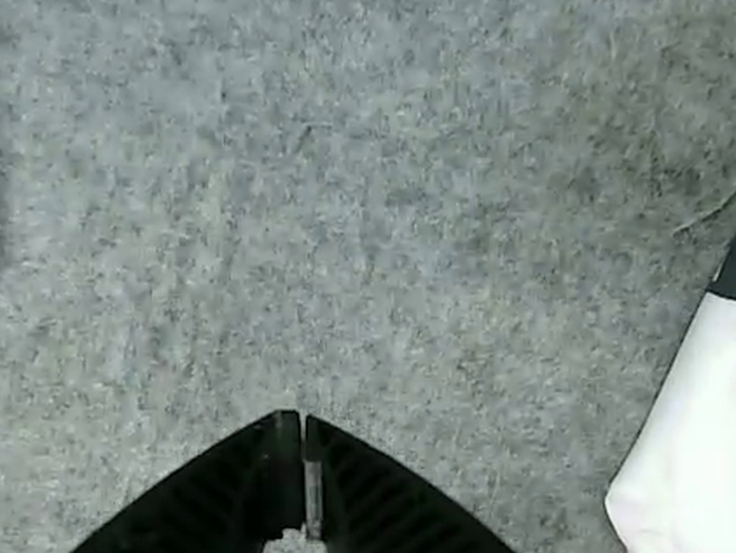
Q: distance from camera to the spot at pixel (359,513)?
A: 10.6 cm or so.
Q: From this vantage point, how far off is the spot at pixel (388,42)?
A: Roughly 21.4 cm from the viewpoint.
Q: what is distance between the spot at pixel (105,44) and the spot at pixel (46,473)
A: 12.6 cm
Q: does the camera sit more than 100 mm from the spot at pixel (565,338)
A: yep
